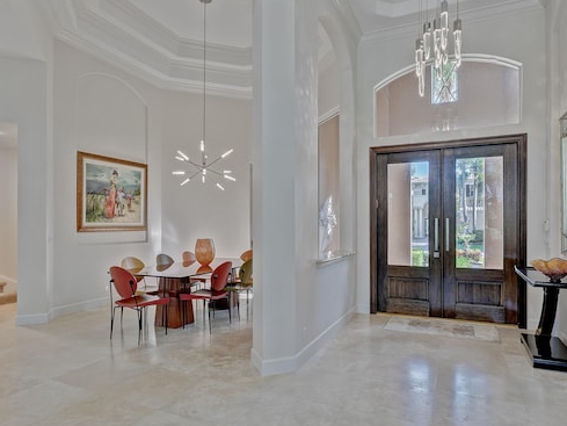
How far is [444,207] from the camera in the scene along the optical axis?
17.5 feet

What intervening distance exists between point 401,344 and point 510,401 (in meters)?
1.43

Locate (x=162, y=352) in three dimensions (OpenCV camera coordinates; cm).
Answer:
(-126, 146, 396)

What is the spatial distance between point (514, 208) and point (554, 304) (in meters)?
1.60

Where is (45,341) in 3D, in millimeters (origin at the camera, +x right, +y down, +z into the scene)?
(-2716, 1472, 4325)

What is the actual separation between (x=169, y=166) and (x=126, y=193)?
106 centimetres

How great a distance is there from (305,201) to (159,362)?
212 cm

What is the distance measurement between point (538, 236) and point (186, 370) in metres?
4.49

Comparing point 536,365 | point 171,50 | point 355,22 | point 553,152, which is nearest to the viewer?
point 536,365

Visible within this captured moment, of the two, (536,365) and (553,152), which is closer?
(536,365)

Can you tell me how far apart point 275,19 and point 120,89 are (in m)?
3.98

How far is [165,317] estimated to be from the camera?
15.8 feet

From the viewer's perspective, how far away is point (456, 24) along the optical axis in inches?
140

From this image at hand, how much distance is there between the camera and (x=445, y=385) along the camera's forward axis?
3180 mm

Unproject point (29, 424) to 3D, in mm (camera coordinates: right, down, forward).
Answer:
(-1713, 1425, 2537)

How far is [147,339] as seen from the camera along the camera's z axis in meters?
4.40

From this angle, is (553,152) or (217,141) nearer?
(553,152)

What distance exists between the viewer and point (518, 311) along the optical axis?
4959mm

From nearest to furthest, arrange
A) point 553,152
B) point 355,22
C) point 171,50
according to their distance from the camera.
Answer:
point 553,152, point 355,22, point 171,50

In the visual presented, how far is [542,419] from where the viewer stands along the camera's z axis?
8.64 feet

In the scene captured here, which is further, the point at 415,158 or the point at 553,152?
the point at 415,158

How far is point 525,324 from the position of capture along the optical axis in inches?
192

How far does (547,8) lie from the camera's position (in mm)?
4850
